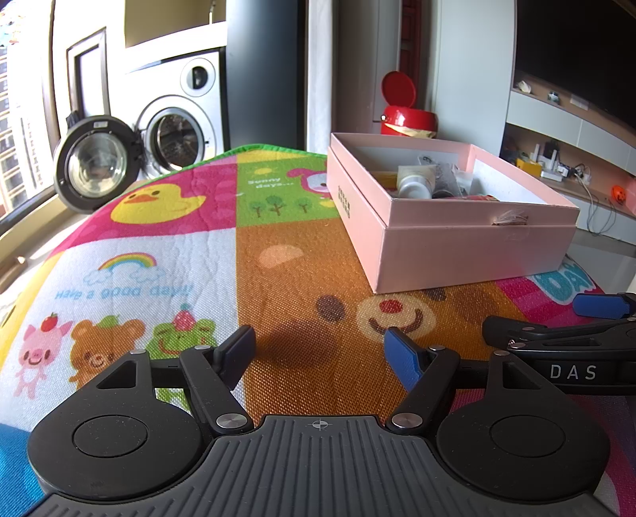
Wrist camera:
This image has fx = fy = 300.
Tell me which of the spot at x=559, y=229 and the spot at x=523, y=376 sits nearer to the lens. The spot at x=523, y=376.
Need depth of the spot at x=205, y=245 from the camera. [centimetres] 24.6 cm.
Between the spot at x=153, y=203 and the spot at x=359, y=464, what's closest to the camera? The spot at x=359, y=464.
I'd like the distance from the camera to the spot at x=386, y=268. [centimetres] 18.5 cm.
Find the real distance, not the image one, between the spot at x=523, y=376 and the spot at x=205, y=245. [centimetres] 24.3 cm.
